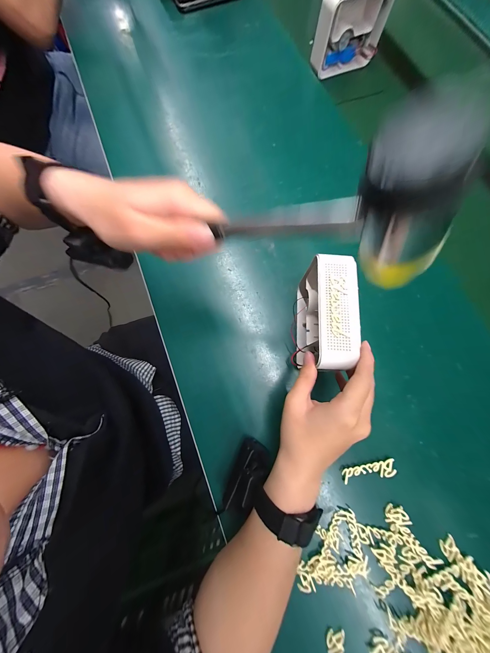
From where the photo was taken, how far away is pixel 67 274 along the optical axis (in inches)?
44.27

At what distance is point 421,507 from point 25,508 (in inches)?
15.08

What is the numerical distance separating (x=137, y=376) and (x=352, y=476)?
355mm

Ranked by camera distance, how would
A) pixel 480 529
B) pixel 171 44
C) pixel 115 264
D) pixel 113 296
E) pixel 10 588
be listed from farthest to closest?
pixel 113 296 → pixel 171 44 → pixel 480 529 → pixel 115 264 → pixel 10 588

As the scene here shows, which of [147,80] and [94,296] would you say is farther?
[94,296]

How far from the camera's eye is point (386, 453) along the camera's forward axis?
10.55 inches

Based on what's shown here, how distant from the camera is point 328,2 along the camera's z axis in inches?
14.45

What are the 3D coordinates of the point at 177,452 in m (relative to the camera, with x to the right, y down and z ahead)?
(-0.119, 0.222, 0.375)

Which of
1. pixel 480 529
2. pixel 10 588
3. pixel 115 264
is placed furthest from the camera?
pixel 480 529

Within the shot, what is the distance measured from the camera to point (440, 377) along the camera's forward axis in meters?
0.293

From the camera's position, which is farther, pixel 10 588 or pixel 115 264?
pixel 115 264

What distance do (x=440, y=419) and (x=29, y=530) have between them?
41.6 cm

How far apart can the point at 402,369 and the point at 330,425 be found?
0.184 metres

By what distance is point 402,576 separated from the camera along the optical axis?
0.772ft

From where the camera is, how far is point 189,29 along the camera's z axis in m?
0.463

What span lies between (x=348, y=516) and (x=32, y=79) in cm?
113.2

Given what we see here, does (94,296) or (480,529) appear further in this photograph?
(94,296)

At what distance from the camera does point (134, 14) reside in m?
0.493

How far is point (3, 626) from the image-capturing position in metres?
0.106

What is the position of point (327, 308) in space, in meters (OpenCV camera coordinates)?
(0.083, -0.018, 0.215)

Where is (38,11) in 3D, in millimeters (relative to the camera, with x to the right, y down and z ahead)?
(-384, -585, 395)

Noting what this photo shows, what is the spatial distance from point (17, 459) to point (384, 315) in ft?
1.364

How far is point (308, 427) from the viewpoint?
0.194m
